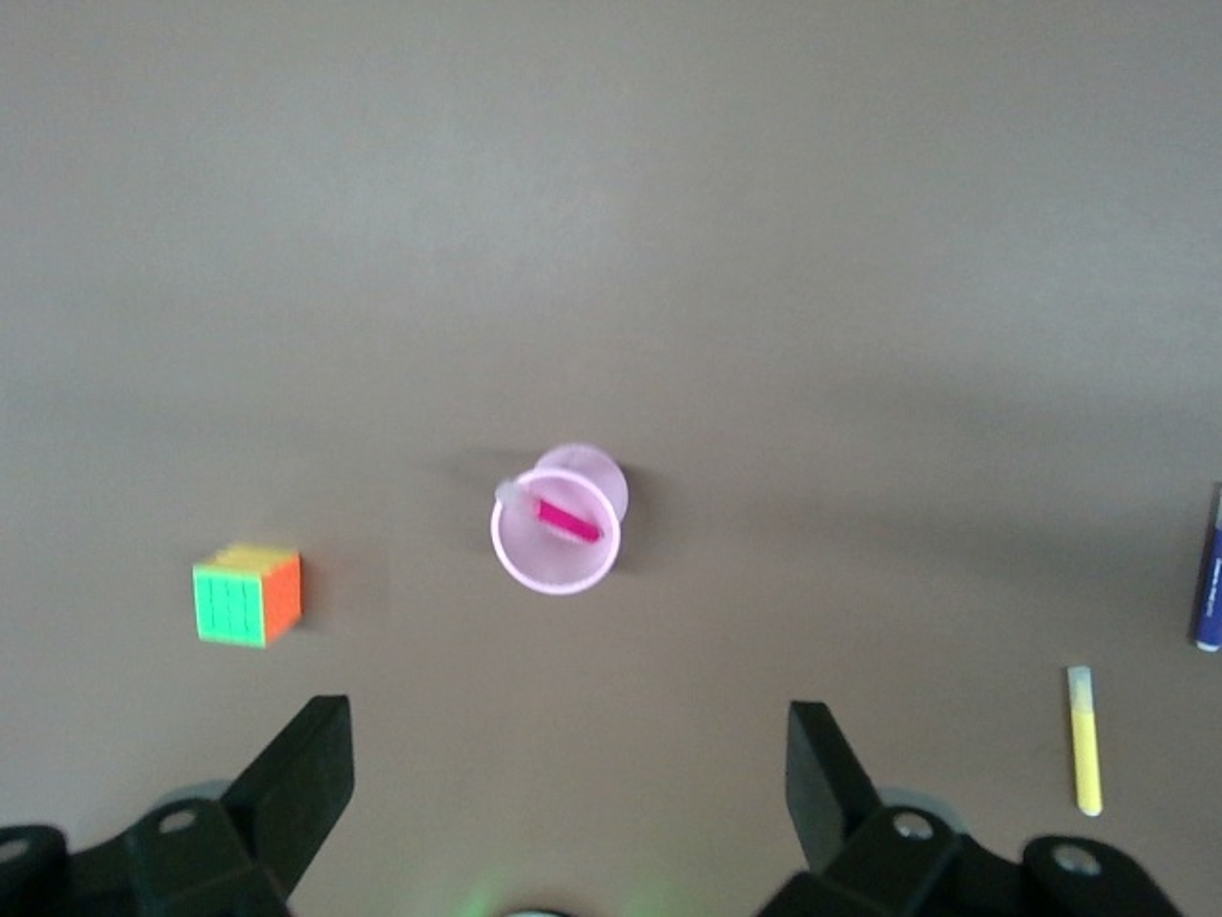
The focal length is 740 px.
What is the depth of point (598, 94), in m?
0.531
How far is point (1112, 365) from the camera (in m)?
0.532
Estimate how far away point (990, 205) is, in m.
0.517
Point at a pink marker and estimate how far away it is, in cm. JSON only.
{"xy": [548, 514], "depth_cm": 53.5}
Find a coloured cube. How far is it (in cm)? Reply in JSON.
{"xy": [249, 591], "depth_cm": 59.3}
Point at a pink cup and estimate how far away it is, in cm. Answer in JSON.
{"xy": [579, 478], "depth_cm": 50.0}
